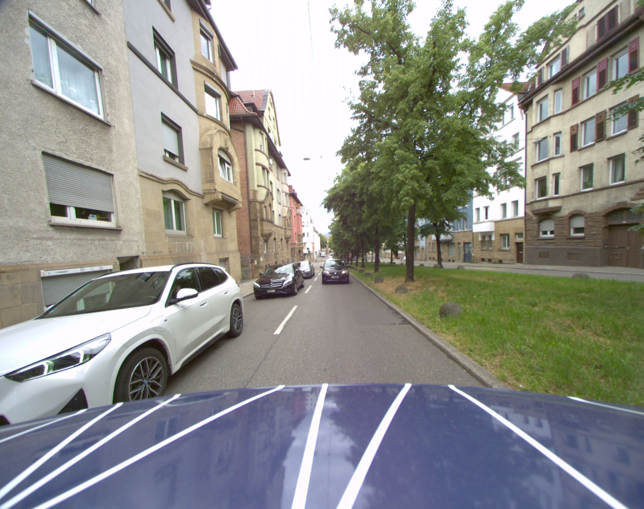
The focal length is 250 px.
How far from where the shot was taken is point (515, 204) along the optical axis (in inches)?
965

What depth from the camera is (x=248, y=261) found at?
22.7 m

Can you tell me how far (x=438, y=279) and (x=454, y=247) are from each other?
29110 mm

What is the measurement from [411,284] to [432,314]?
15.6 feet

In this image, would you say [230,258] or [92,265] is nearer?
[92,265]

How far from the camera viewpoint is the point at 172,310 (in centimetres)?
320

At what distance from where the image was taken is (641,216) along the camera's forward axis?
5.20 meters

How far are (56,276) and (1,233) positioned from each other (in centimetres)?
132

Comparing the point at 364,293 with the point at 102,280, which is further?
the point at 364,293

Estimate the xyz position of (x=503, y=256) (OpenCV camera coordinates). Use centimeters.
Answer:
(1947, 22, 2616)

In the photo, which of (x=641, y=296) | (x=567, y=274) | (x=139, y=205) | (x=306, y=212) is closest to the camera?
(x=641, y=296)

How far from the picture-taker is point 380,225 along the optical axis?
1731cm

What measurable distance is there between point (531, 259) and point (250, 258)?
25.8 meters

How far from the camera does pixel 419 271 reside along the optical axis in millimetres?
17881

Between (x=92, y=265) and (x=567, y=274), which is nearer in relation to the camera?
(x=92, y=265)

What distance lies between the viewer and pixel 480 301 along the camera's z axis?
260 inches

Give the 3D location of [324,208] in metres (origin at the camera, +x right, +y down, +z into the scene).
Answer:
(0.24, -3.75, 20.21)

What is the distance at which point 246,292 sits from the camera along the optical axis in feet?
44.2

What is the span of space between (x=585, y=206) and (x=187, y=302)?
2544cm

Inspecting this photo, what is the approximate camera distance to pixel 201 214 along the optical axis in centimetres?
1288

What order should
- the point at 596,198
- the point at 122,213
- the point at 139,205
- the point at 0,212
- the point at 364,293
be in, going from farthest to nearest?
the point at 596,198
the point at 364,293
the point at 139,205
the point at 122,213
the point at 0,212

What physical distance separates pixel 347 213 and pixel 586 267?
57.9ft

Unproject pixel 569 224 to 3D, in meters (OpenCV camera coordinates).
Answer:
(19.06, -2.32, 18.73)
